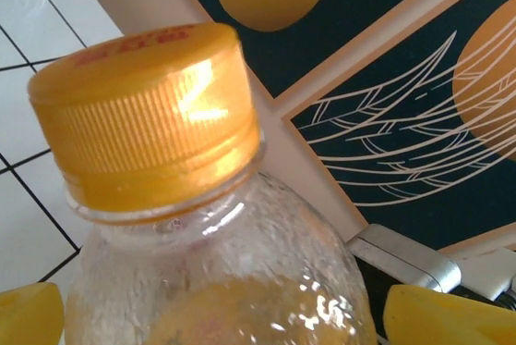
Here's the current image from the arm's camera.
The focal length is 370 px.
Prompt: For the tool to point directly at the orange cap, does it move up or down in the camera picture?
Response: up

Prompt: I'd like the distance from the camera to the orange cap. (Unit: centimeters)
Response: 6.7 centimetres

Prompt: What's the horizontal offset of the orange cap from the tool tip in this view, in centimeters?
Response: left by 1.4 centimetres

